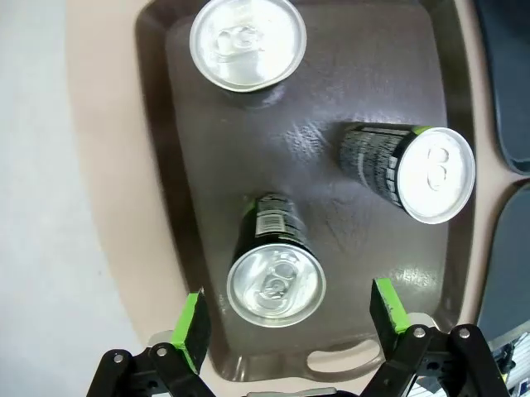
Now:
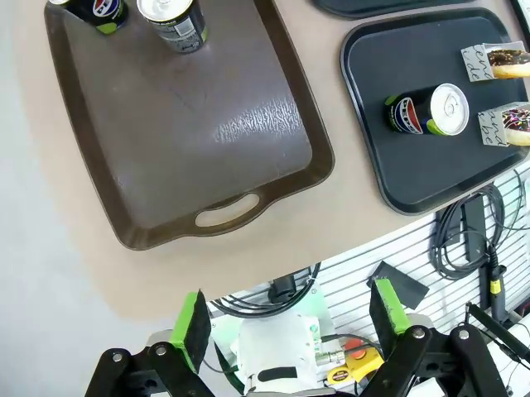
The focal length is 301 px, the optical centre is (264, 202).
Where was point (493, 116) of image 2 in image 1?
out of view
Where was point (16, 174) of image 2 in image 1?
[58, 249]
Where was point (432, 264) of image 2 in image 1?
hidden
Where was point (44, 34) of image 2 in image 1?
[122, 56]
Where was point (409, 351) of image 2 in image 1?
on the gripper
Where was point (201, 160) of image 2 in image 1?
[334, 305]
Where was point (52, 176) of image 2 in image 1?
[120, 275]
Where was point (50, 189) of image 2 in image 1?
[114, 287]
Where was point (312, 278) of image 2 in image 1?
hidden
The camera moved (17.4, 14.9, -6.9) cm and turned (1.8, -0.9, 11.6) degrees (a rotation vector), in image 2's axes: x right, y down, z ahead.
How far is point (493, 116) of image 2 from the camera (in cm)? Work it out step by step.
Same point in image 1: out of view, so can't triangulate
Depth ≈ 32.9 cm
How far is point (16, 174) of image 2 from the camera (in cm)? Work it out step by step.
Same point in image 1: (58, 249)
Lens distortion: too large to triangulate
Depth ≈ 34.7 cm
